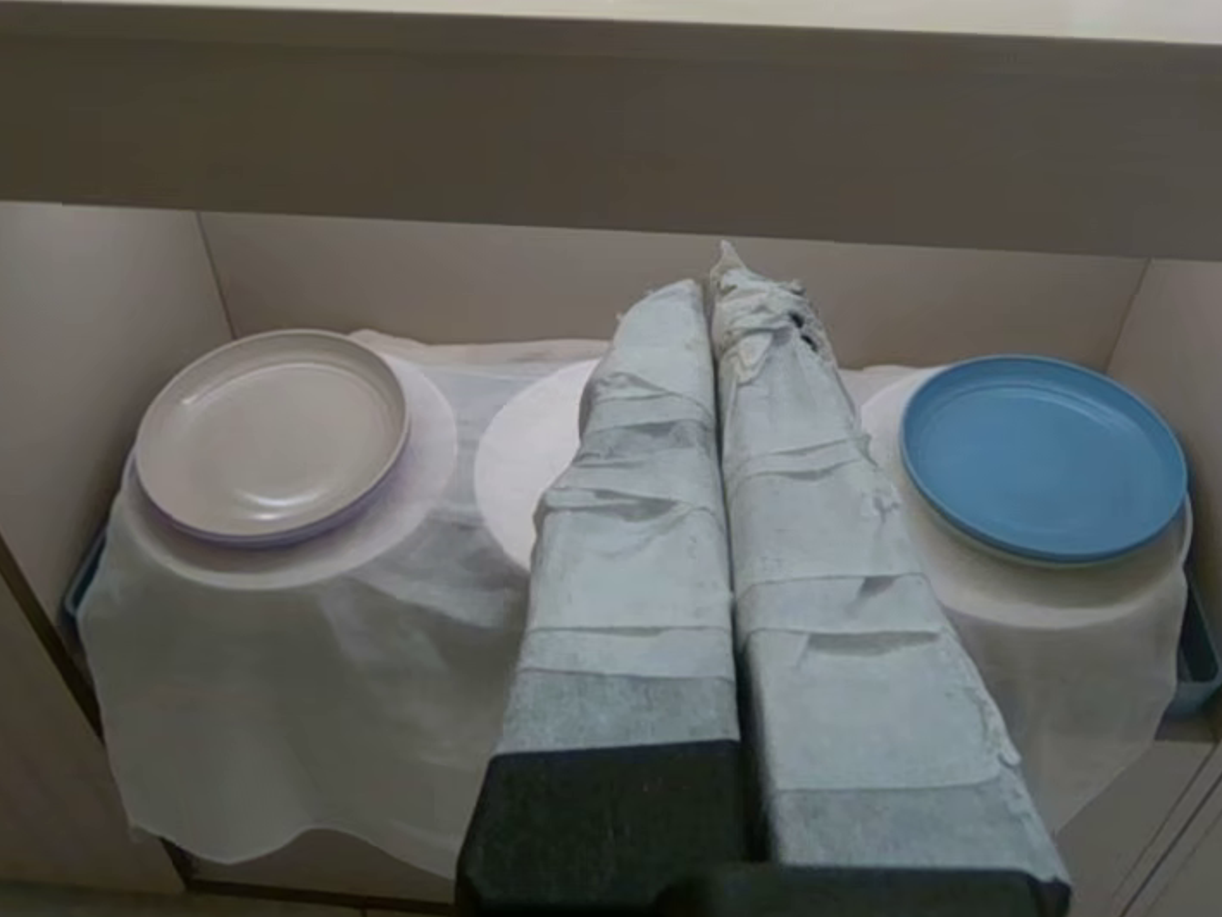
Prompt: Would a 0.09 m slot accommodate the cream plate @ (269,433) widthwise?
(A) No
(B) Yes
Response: (A) No

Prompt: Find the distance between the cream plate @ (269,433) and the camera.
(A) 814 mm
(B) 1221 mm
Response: (A) 814 mm

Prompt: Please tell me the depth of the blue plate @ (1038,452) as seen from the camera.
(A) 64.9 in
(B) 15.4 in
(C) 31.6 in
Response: (C) 31.6 in

